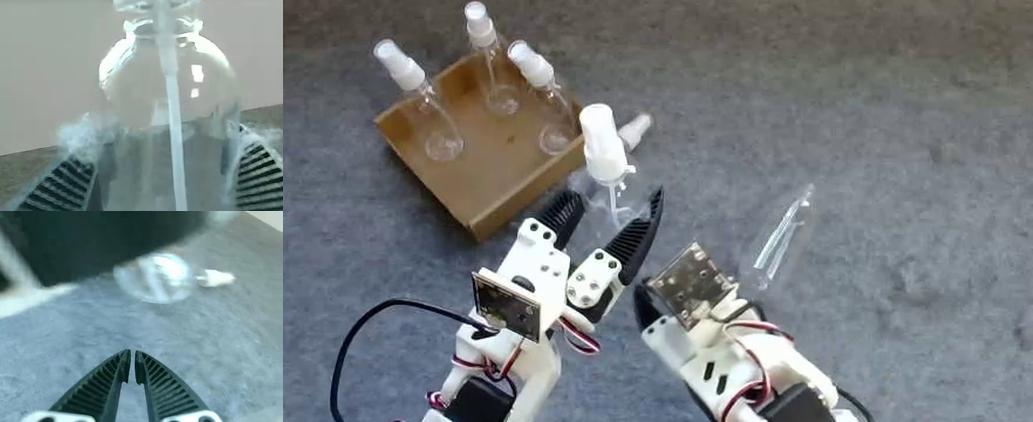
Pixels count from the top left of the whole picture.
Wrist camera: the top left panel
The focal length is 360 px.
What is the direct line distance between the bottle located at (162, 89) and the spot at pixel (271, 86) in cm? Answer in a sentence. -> The real-world distance between the bottle located at (162, 89) and the spot at pixel (271, 86) is approximately 54.0 cm.
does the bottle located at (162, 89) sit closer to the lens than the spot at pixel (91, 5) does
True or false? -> true
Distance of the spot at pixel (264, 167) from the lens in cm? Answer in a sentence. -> The spot at pixel (264, 167) appears at a camera distance of 10.1 cm.
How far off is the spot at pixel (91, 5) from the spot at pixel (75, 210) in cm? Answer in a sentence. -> The estimated distance from the spot at pixel (91, 5) to the spot at pixel (75, 210) is 36.7 cm.
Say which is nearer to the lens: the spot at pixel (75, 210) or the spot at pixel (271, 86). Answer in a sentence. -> Comparing the spot at pixel (75, 210) with the spot at pixel (271, 86), the nearer to the camera is the spot at pixel (75, 210).
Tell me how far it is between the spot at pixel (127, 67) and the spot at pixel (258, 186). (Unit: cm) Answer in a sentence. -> As the crow flies, the spot at pixel (127, 67) to the spot at pixel (258, 186) is 4.9 cm.
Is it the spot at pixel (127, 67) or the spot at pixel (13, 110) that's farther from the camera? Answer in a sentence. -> As for the spot at pixel (127, 67) and the spot at pixel (13, 110), the farther away is the spot at pixel (13, 110).
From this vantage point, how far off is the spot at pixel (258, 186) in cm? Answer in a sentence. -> The spot at pixel (258, 186) lies at roughly 9.7 cm from the camera.
